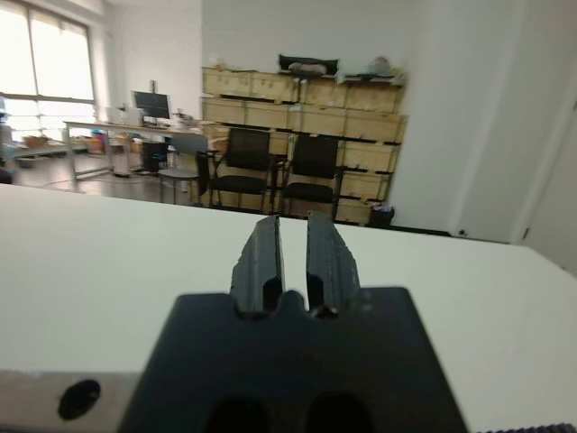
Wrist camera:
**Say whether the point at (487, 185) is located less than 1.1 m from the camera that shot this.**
no

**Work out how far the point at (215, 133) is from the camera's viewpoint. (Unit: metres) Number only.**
2.87

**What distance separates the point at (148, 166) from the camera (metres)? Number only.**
3.64

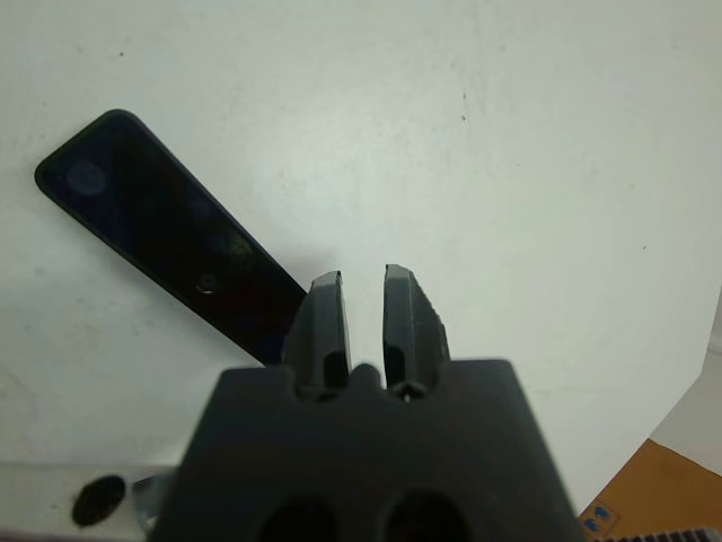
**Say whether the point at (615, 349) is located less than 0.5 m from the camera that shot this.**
yes

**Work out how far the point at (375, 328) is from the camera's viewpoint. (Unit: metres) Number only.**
0.16

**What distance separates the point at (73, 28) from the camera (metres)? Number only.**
0.08

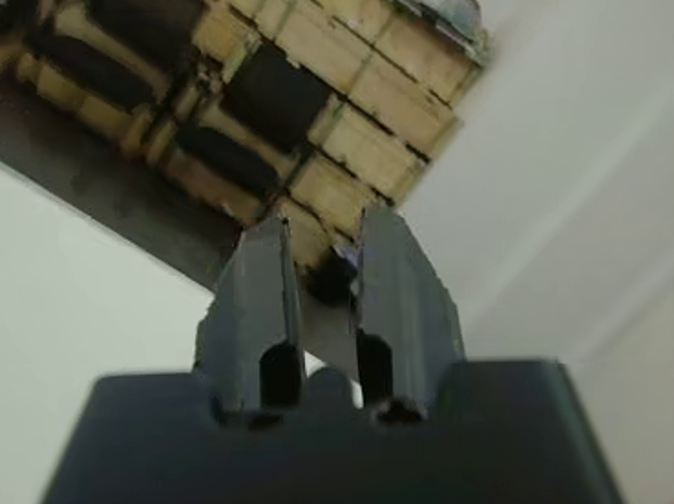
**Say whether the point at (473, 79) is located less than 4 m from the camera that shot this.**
yes

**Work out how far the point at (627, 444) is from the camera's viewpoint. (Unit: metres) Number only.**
2.27

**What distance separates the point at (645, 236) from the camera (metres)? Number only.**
2.59

